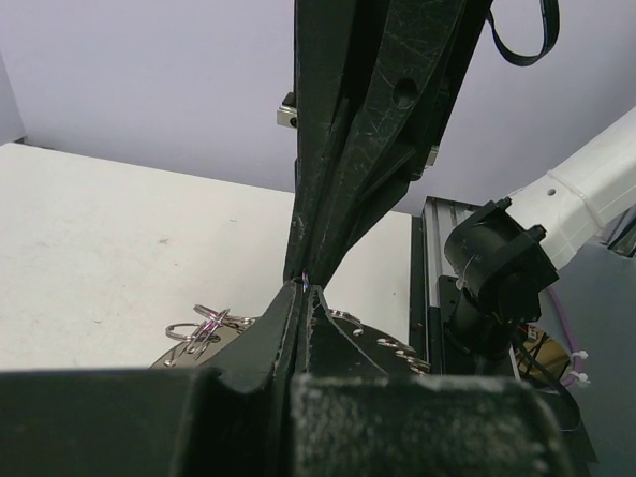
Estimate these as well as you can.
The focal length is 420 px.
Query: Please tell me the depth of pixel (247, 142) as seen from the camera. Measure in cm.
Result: Its depth is about 70 cm.
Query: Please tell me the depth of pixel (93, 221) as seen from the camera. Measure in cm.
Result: Its depth is about 56 cm.
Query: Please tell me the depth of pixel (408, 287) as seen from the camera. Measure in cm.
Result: Its depth is about 51 cm.
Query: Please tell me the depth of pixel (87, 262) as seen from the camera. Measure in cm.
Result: Its depth is about 49 cm.
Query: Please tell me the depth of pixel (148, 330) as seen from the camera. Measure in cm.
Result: Its depth is about 42 cm.
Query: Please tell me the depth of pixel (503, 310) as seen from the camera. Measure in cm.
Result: Its depth is about 36 cm.
